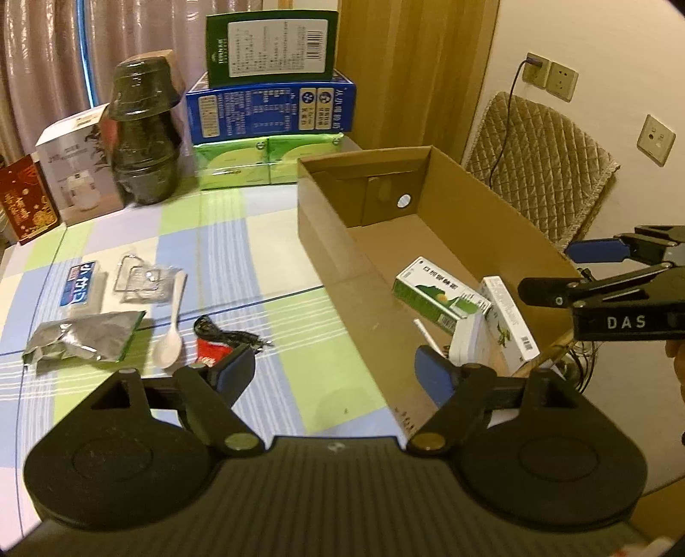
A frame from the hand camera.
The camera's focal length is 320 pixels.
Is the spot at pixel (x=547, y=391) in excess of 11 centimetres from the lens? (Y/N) N
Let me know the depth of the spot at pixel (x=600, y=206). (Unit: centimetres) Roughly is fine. Roughly 57 centimetres from the viewpoint.
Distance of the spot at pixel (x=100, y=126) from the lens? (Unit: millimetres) I'd estimate 370 millimetres.
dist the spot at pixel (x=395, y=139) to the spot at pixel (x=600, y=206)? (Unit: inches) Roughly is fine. I'd say 23 inches.
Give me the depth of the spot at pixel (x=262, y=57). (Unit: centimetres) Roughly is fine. It's roughly 40 centimetres from the lens.
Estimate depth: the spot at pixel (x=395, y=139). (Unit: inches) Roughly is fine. Looks like 33 inches.
